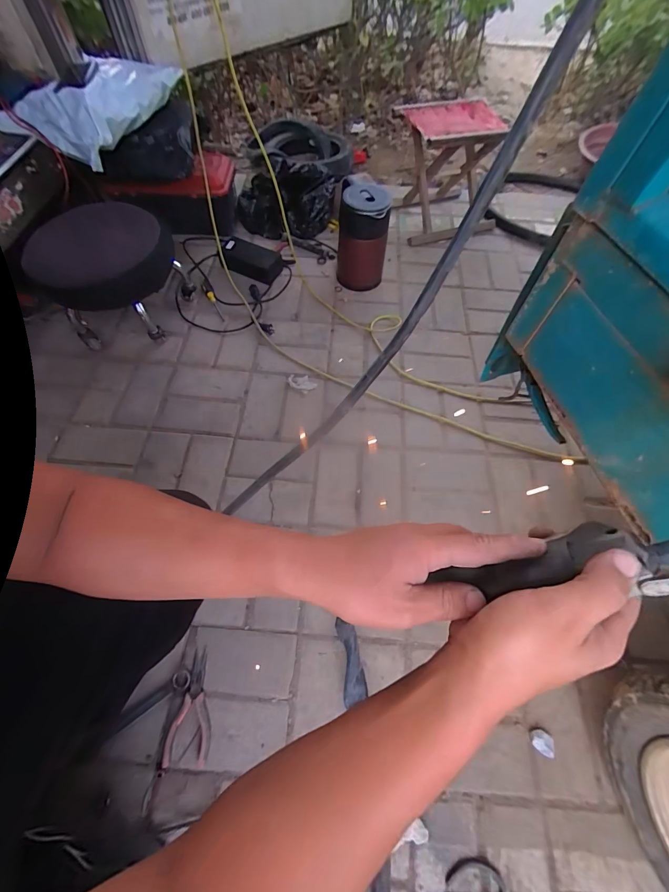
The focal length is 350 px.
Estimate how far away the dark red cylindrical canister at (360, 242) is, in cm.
102.2
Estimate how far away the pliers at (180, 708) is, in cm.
57.6
